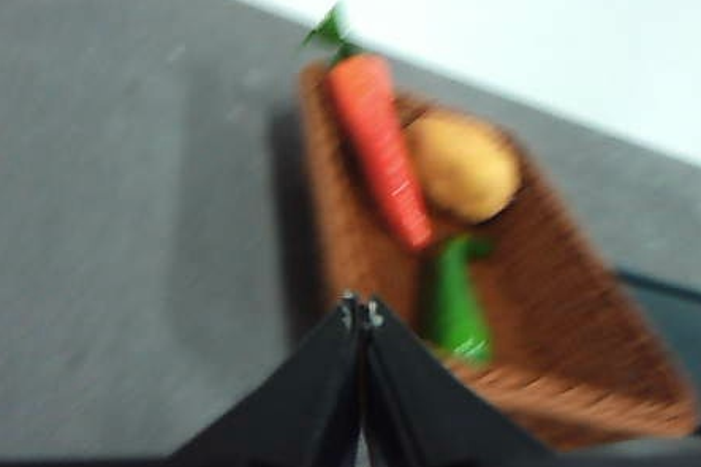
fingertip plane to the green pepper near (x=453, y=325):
20 cm
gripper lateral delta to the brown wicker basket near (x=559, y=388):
Right by 9 cm
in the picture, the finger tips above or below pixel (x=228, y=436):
Above
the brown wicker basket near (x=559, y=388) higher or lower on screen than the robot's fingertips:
Lower
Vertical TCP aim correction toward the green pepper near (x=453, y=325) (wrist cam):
Down
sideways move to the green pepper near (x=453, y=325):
Right by 5 cm
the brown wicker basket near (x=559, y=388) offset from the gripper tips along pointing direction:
15 cm
